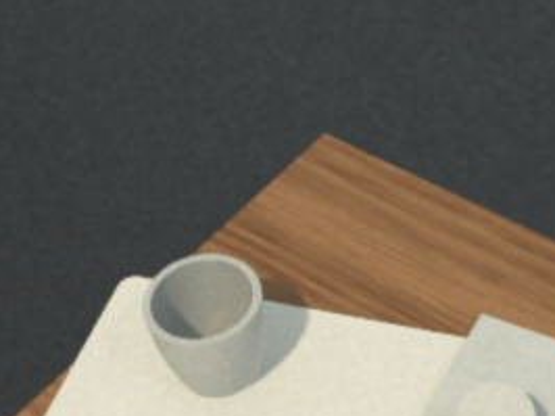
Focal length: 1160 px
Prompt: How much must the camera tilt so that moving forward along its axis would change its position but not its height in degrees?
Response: 45

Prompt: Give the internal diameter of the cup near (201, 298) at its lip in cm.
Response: 5.6

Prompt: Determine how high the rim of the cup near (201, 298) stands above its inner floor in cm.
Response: 5.7

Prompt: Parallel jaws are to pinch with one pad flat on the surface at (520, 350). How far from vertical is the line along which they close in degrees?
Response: 0

